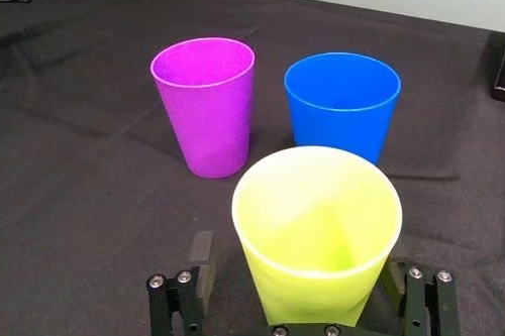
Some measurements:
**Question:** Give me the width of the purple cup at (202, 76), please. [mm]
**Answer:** 52 mm

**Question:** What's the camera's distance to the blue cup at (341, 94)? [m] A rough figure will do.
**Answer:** 0.26 m

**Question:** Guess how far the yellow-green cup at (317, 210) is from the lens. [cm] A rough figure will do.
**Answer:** 18 cm

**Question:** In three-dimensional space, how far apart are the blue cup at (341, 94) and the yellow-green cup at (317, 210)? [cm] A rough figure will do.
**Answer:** 10 cm

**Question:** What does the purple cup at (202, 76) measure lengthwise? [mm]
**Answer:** 95 mm

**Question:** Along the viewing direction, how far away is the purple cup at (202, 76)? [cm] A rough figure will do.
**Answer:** 28 cm

